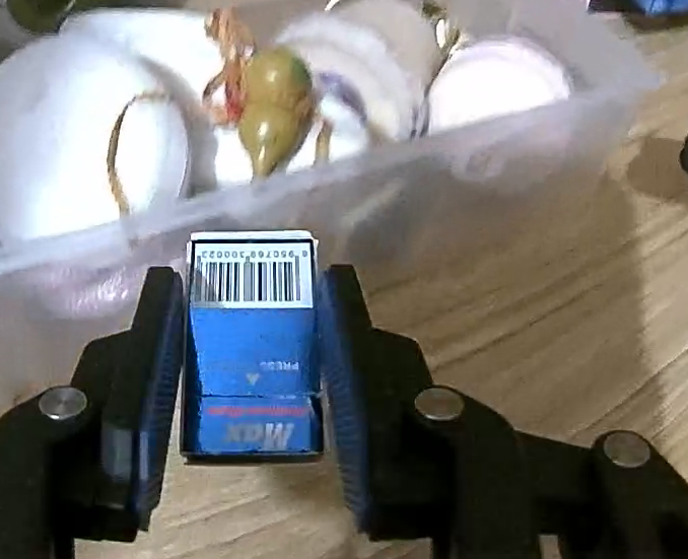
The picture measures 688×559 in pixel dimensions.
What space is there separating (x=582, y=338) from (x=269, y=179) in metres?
0.14

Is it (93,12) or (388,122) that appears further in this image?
(388,122)

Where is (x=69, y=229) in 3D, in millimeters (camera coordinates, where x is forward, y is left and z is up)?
(147, 69, 11)

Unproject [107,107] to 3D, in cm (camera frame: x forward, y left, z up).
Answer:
(14.8, 6.1, 4.3)

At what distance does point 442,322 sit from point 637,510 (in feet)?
0.52

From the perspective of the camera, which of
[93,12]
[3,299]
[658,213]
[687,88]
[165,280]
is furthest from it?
[687,88]

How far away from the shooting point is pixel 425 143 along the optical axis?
169 mm

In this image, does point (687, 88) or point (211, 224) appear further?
point (687, 88)

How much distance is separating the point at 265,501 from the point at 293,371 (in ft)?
0.26

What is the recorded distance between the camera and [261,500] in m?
0.18

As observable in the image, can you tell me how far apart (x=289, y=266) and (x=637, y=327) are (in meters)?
0.17

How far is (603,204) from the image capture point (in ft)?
0.89

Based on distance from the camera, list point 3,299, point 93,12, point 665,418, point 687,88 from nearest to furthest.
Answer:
point 3,299 → point 93,12 → point 665,418 → point 687,88

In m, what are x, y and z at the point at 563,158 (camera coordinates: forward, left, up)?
(0.219, -0.082, 0.041)

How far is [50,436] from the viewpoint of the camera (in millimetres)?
73

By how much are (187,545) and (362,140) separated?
0.13m

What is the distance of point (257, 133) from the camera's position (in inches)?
6.26

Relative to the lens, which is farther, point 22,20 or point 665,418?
point 665,418

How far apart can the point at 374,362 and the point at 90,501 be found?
0.05m

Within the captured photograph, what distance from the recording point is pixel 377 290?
0.23m

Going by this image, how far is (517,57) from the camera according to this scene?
0.22m

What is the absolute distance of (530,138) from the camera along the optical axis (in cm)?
19.2

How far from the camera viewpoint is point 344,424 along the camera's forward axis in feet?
0.30
